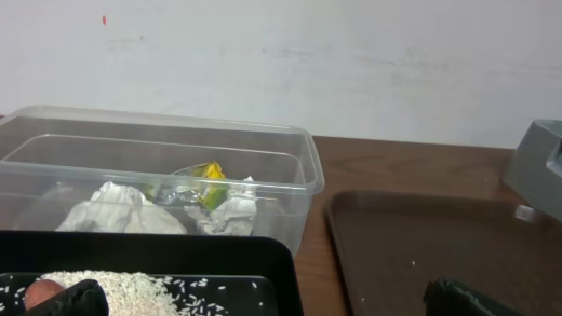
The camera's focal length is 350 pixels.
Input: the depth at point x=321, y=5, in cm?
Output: Approximately 54.4 centimetres.
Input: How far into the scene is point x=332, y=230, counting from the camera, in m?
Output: Roughly 0.398 metres from the viewpoint.
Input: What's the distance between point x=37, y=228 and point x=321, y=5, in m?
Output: 0.474 metres or so.
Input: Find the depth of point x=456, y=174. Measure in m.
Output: Close to 0.577 metres.
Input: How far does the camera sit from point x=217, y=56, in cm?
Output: Close to 56.4 centimetres.
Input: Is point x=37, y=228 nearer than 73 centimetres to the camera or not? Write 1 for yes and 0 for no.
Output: 1
